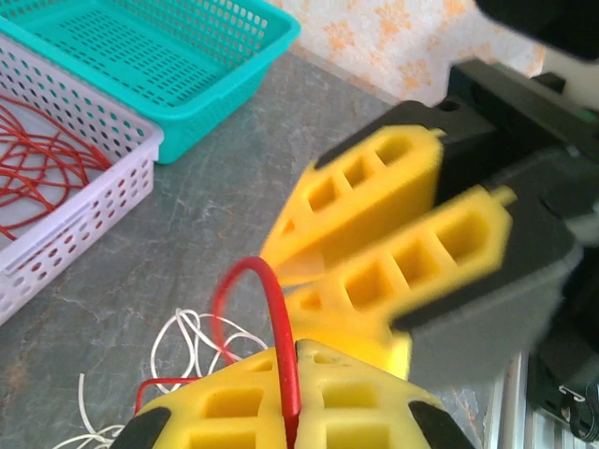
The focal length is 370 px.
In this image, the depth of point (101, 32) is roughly 501 millimetres.
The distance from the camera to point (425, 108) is 112 millimetres.
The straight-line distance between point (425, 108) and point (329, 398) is 88 millimetres.
